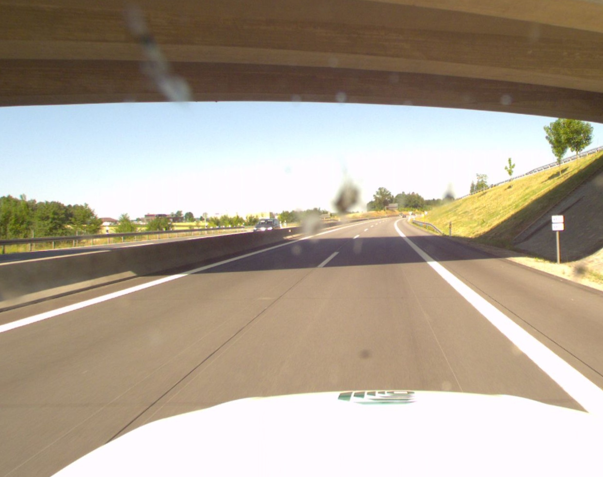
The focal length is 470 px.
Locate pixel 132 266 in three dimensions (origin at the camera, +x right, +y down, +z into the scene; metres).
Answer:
(-4.34, 0.71, 13.32)

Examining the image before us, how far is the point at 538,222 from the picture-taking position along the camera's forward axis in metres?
27.9

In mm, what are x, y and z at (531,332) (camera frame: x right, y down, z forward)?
(2998, 1204, 5772)

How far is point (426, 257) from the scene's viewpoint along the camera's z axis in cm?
1676

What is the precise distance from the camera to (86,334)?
6.95 m

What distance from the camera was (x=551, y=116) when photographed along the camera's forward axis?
24.1 metres

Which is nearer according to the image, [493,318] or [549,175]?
[493,318]

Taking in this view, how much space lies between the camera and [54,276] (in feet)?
34.2

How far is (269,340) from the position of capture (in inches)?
236

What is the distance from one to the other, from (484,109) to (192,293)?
1930cm

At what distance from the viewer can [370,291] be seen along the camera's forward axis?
950 centimetres

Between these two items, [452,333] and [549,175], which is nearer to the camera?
[452,333]

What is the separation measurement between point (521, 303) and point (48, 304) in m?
8.48

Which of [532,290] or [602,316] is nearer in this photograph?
[602,316]

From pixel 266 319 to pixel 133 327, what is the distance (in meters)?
1.86

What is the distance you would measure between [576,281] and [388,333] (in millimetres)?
6399

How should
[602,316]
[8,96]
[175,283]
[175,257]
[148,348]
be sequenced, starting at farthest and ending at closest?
[8,96]
[175,257]
[175,283]
[602,316]
[148,348]

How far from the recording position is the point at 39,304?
377 inches

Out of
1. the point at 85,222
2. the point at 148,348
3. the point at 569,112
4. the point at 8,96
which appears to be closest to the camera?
the point at 148,348

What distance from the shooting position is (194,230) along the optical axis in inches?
2148

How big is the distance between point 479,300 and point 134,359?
19.0ft

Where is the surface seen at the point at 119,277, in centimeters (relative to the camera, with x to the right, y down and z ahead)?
(-438, 92, 1254)

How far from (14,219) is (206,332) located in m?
77.3
